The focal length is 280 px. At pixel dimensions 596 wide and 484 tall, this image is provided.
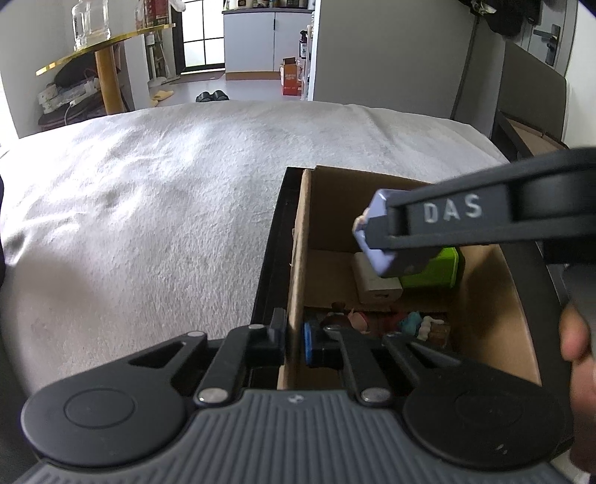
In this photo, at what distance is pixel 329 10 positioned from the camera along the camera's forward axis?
969 mm

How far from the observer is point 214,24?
2.038m

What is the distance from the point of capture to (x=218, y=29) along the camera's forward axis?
2.090 meters

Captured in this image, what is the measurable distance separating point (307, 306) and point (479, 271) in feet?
0.450

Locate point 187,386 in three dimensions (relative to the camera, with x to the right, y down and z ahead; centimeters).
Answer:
(-3.1, 4.0, 7.0)

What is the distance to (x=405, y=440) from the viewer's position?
4.3 cm

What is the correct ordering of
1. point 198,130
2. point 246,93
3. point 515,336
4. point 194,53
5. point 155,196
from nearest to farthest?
point 515,336, point 155,196, point 198,130, point 246,93, point 194,53

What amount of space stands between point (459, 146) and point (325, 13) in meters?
1.074

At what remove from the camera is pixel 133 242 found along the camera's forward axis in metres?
0.265

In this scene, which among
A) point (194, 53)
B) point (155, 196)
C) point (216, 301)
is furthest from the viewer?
point (194, 53)

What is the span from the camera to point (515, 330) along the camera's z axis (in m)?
0.123

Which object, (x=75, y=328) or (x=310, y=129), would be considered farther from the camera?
(x=310, y=129)

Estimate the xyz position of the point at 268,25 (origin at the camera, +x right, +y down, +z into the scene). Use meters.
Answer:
(-0.214, -1.895, 1.794)

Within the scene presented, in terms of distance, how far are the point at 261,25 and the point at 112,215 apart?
94.07 inches

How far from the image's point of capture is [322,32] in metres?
1.063

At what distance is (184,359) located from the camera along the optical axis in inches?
2.88

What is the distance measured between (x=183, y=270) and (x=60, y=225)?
0.236m

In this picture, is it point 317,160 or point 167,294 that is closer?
point 167,294

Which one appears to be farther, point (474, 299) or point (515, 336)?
point (474, 299)

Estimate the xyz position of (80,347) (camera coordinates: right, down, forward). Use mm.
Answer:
(-191, 89, 181)

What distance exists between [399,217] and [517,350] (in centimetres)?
12.3

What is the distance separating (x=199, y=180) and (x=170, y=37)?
2.934 m

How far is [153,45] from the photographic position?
194.3 centimetres
